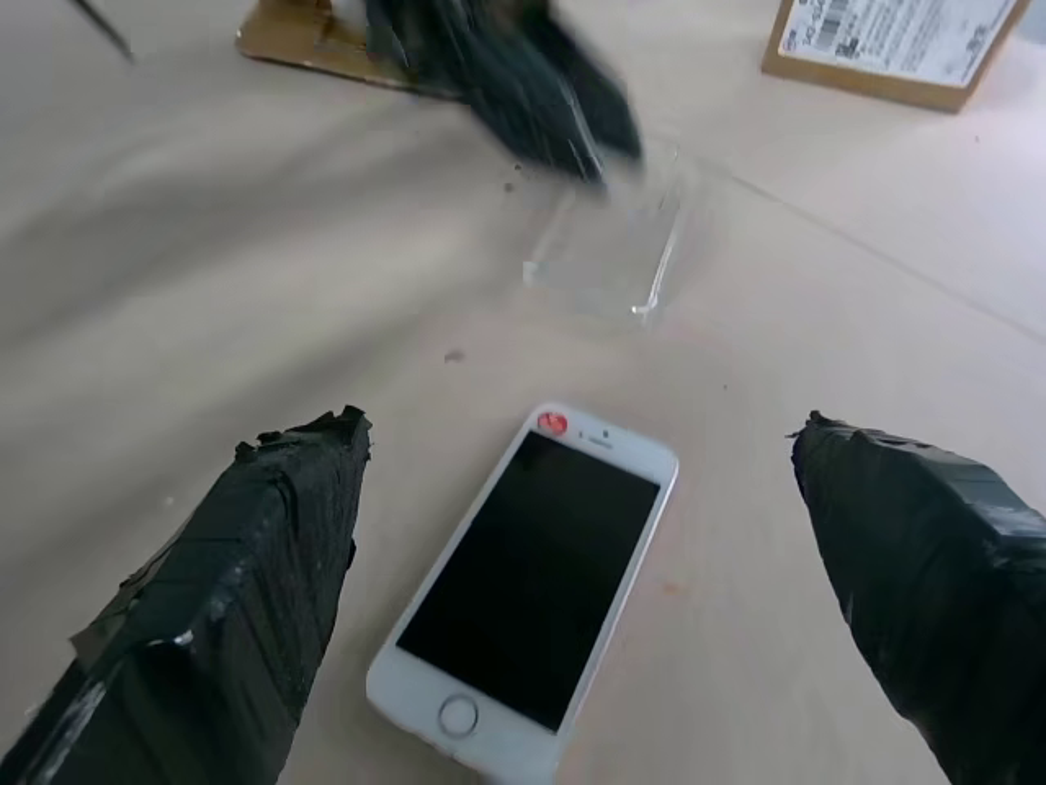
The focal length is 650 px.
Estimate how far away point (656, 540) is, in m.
0.209
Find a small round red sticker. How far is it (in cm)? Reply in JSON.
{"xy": [549, 421], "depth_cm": 23.3}
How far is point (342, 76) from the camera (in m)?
0.387
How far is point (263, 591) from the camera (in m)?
0.063
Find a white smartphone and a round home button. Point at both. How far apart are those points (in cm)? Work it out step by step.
White smartphone: pixel (484, 669), depth: about 17.4 cm
Round home button: pixel (460, 715), depth: about 16.7 cm
Difference in the image plane: about 1.1 cm
Depth difference = 17.4 - 16.7 = 0.7 cm
Total distance = sqrt(difference in the image plane^2 + depth difference^2) = sqrt(1.1^2 + 0.7^2) = 1.3 cm
